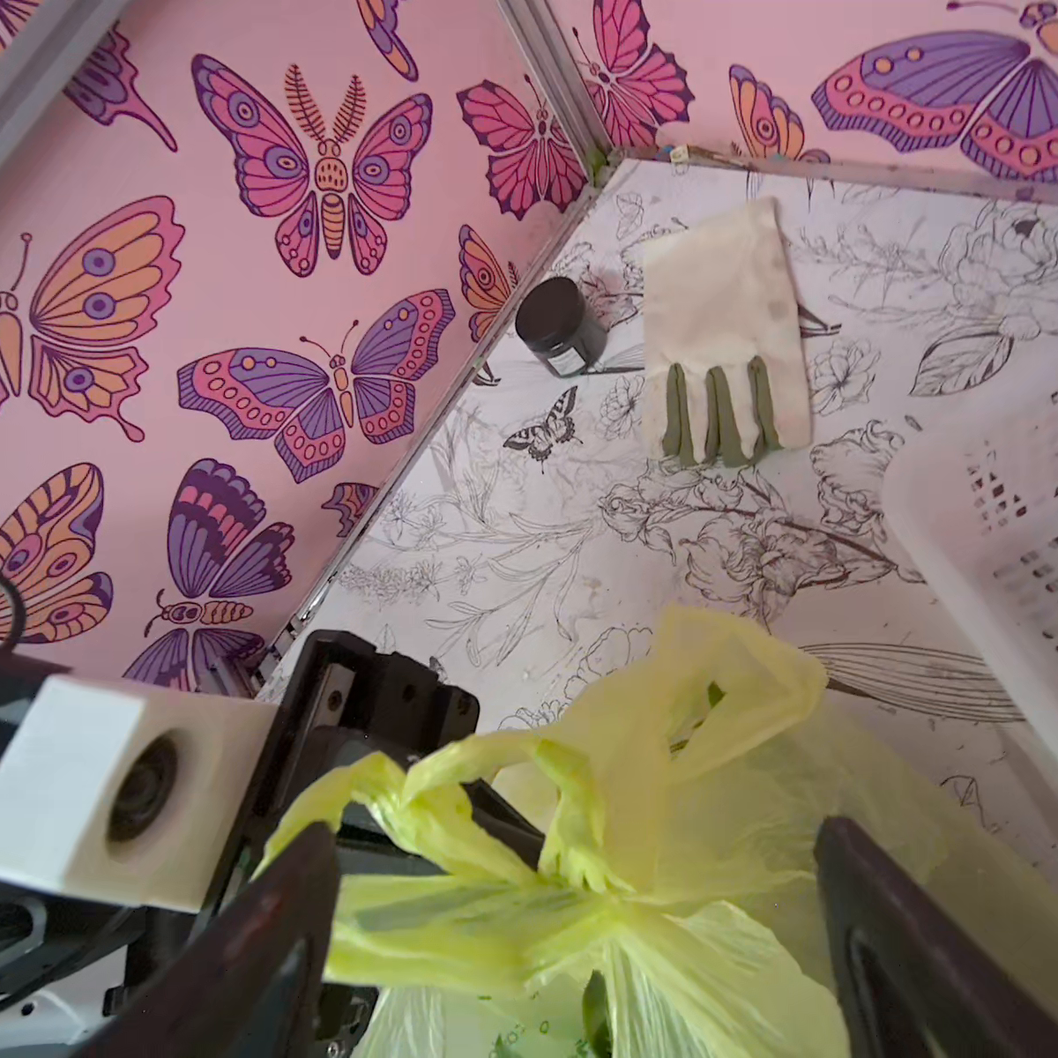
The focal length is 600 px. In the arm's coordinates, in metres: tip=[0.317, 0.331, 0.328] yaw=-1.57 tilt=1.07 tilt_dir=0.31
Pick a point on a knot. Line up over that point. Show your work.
Knot: at (601, 884)
Going straight down, the gripper lands at: (846, 883)
Gap right in the image: about -0.019 m
Gap up in the image: about -0.004 m
Image right, in the arm's axes = (cos(yaw), sin(yaw)) = (cos(-1.57), sin(-1.57)) = (0.001, -1.000)
Image up, in the arm's axes = (-sin(yaw), cos(yaw)) = (1.000, 0.001)
Move = gap right * image right + gap up * image up = -0.019 * (0.001, -1.000) + (-0.004) * (1.000, 0.001) = (-0.004, 0.019) m
Target = tip + move = (0.317, 0.331) + (-0.004, 0.019) = (0.313, 0.350) m
Distance to move = sqrt((-0.004)^2 + 0.019^2) = 0.019 m
Lined up before moving (within 0.02 m)? 0.019 < 0.02, so yes
